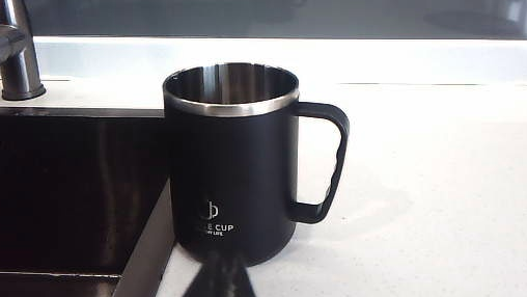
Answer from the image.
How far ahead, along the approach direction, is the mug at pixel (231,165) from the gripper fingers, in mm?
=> 134
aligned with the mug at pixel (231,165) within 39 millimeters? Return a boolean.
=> False
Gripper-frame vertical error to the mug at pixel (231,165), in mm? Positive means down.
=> 87
